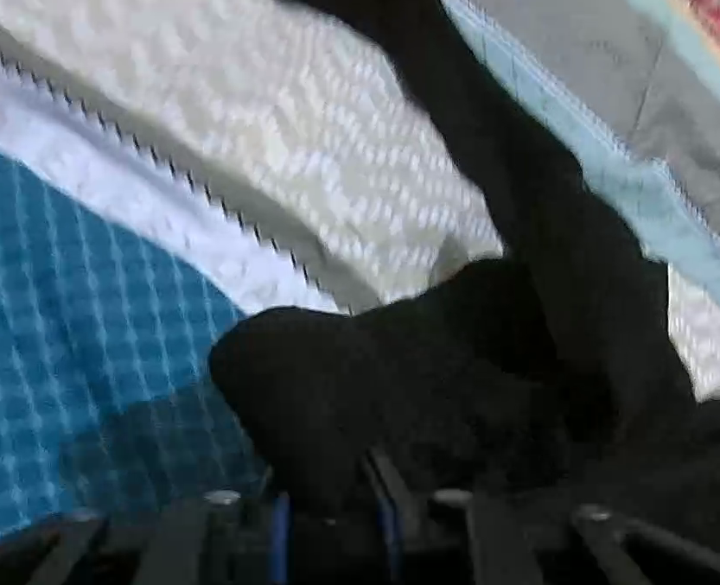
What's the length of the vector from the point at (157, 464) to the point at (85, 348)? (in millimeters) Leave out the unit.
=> 52
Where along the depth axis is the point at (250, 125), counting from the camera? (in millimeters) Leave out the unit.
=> 332
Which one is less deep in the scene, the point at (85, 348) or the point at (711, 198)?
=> point at (85, 348)
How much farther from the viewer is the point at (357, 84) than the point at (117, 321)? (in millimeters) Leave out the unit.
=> 184
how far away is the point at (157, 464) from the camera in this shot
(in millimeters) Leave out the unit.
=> 215
